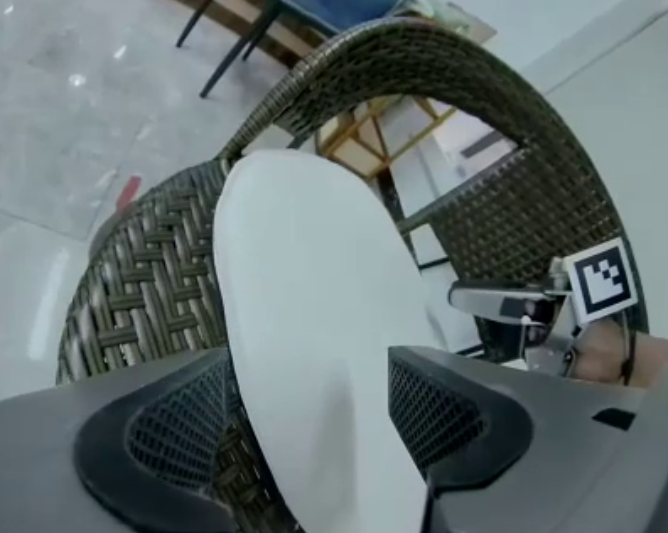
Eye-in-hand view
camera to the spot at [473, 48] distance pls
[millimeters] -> about 203mm
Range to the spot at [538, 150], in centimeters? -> about 28cm
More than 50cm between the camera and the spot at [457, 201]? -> no
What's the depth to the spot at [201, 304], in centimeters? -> about 12cm
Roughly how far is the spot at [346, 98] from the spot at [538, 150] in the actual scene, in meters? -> about 0.28m
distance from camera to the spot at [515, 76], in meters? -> about 0.23m
